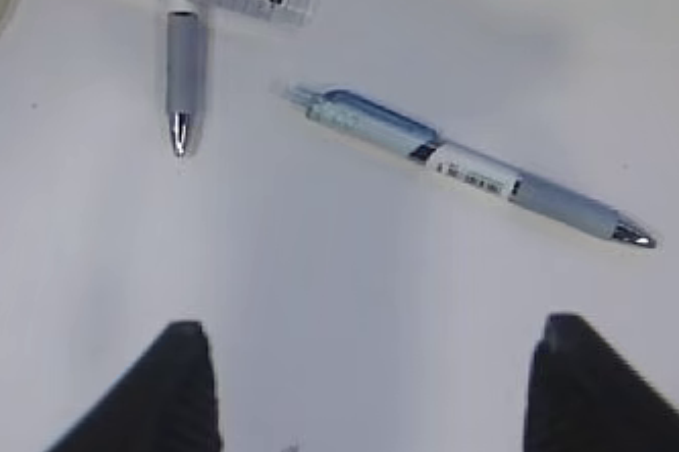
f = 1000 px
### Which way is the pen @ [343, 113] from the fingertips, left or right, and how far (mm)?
3 mm left.

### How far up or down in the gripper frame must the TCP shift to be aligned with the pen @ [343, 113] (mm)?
74 mm down.

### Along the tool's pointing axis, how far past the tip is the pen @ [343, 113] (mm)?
247 mm.

